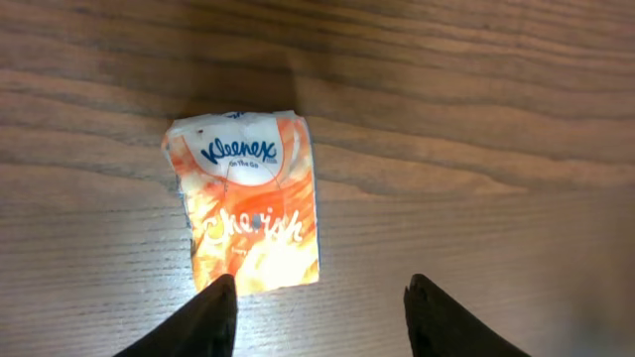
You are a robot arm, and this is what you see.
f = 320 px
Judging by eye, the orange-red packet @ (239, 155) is 0.117 metres from the camera.
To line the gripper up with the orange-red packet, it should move 0.028 metres left and 0.028 metres up.
